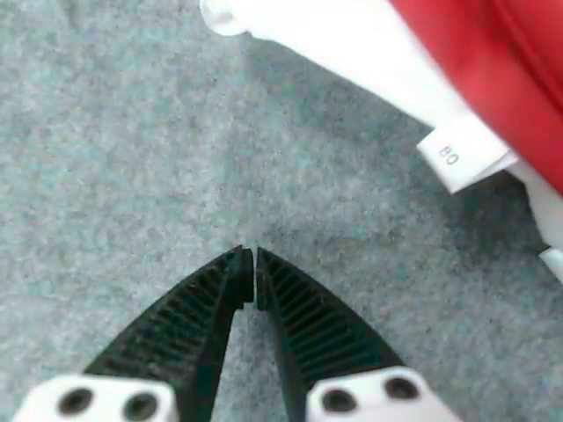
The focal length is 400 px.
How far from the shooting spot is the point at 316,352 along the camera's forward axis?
0.09 meters

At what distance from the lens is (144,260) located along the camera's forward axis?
0.435 feet

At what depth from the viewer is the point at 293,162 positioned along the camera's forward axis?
5.41 inches

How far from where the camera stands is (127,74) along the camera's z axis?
13.8 cm

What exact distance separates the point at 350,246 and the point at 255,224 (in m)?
0.03

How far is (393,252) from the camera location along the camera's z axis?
5.36 inches

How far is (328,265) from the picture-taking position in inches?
5.30

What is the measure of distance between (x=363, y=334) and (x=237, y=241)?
56 mm

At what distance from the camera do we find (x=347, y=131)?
139mm

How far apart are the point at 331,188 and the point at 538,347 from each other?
3.47 inches

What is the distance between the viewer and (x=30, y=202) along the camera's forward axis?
13.4cm

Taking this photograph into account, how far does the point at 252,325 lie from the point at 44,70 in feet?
0.37

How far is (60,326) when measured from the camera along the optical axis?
0.427 feet

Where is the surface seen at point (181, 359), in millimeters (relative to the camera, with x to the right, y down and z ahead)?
(-20, 33, 86)

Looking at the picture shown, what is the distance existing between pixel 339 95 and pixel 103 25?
0.282 ft

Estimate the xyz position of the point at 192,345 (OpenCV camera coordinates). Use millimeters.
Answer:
(-19, 31, 90)

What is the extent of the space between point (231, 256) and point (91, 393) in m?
0.06

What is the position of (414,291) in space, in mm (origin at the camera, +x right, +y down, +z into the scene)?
(47, 29, 135)
